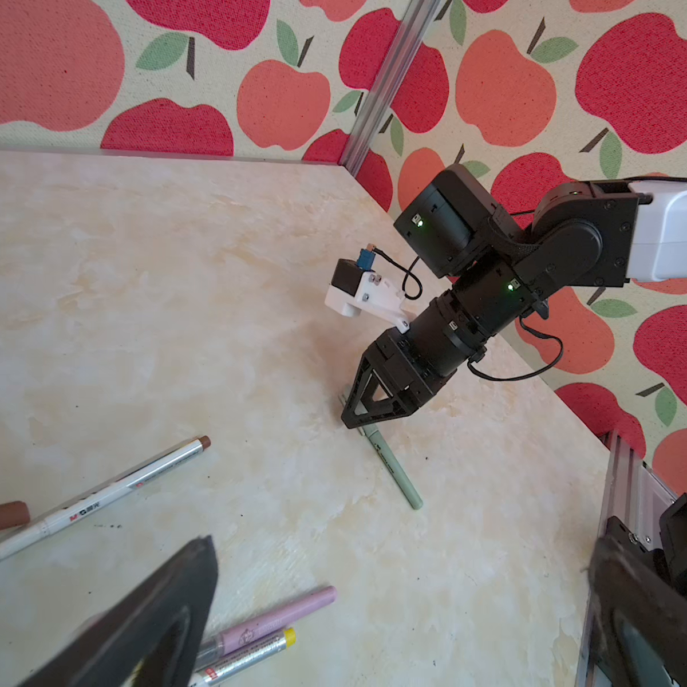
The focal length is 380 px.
> How much lateral travel brings the tool tip in line with the lilac-pink pen at (281, 616)? (Unit: cm) Roughly is fine.
left 8
> The lilac-pink pen at (281, 616): still ahead of the fingertips after they advance 20 cm in the direction they face? Write 1 for yes and 0 for no.
0
> Vertically, in the gripper's view, how far is the lilac-pink pen at (281, 616) from the jaws' center line? (Unit: cm) Roughly is fine.
down 18
